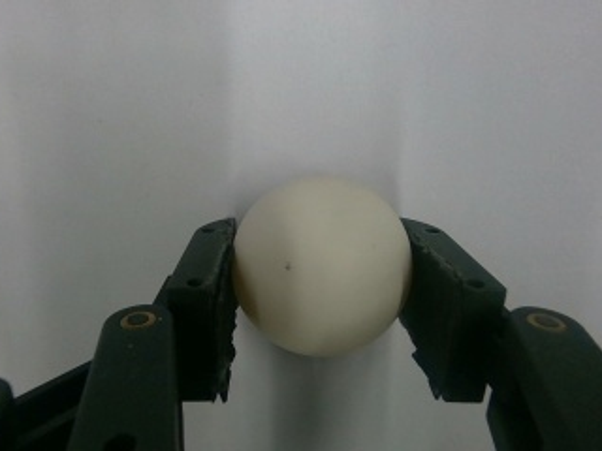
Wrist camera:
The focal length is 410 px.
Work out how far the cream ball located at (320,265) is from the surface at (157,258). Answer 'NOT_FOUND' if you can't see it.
~6.4cm
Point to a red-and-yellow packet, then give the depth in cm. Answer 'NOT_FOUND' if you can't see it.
NOT_FOUND
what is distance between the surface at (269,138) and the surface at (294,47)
It's about 2.3cm.
